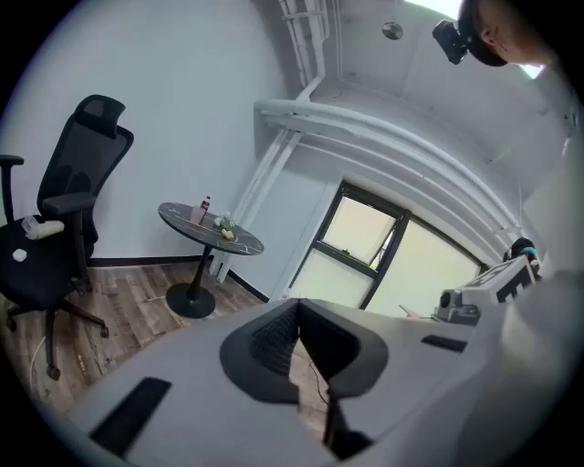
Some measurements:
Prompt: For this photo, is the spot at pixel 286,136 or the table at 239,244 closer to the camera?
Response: table at 239,244

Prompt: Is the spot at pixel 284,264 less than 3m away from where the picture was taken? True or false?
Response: true

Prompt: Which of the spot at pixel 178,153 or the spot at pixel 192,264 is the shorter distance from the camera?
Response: spot at pixel 178,153

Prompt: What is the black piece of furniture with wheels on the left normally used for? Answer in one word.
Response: Sitting

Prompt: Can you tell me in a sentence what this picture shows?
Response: It is a tilted wide-angle view of a room with white walls and a wood-look floor, showing a black office chair, a small dark table with a few items on it, a window, and pale gripper parts with black pads in the foreground.

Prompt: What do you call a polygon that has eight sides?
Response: An octagon

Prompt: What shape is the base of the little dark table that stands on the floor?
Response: The base is a round, flat disc.

